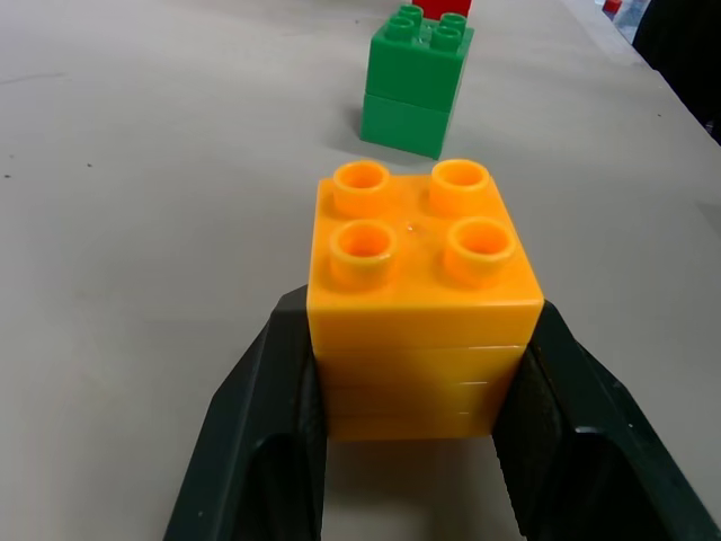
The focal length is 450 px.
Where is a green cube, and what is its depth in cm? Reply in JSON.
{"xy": [397, 124], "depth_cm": 17.4}
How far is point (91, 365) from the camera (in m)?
0.099
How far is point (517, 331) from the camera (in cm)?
6.6
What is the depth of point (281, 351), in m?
0.067
